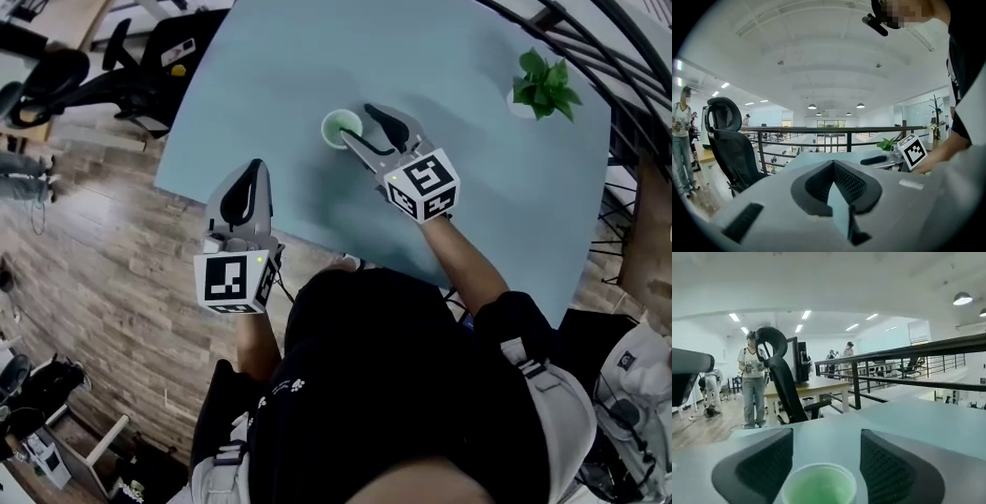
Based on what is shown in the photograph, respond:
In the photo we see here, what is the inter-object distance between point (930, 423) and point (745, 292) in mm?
3300

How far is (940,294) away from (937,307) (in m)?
0.606

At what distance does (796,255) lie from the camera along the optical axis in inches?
95.23

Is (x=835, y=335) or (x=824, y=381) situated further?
(x=835, y=335)

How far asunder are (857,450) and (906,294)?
15.764 ft

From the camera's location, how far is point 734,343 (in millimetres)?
5015

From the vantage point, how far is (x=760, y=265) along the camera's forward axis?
224.2cm

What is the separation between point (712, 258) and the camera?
1.834 m

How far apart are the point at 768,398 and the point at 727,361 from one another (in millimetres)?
5413

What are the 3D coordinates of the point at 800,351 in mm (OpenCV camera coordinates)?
(-335, -305, 1620)

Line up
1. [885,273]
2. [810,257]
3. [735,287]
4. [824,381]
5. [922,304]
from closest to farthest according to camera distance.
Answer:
1. [824,381]
2. [735,287]
3. [810,257]
4. [885,273]
5. [922,304]

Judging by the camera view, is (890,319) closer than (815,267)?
No

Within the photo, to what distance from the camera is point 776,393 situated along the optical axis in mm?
1146

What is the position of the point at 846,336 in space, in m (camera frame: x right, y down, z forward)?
(0.663, -1.560, 5.204)

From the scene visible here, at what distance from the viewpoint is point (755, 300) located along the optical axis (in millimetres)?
2377

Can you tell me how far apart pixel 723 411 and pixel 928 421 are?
4.287 meters

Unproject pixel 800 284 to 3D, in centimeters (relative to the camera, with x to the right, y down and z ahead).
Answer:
(-61.4, -199.1, 261.6)

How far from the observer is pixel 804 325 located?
501.4 cm

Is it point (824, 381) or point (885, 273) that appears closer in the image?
point (824, 381)

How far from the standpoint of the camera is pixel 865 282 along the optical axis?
3082 mm

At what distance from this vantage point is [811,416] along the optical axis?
1146 millimetres

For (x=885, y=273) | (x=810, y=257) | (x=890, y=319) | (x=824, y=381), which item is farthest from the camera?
(x=890, y=319)

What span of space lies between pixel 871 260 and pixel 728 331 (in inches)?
225.61
